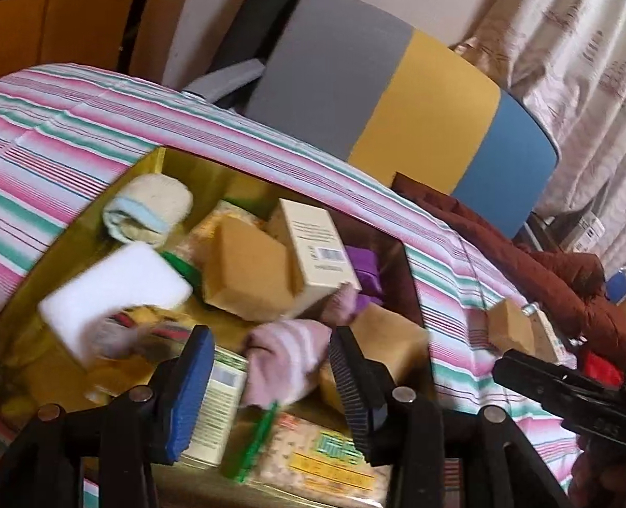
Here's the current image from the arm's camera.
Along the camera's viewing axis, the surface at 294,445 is 170 mm out.
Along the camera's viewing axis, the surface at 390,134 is 969 mm out.
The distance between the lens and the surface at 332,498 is 154 mm.
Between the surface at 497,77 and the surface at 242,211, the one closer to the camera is the surface at 242,211.
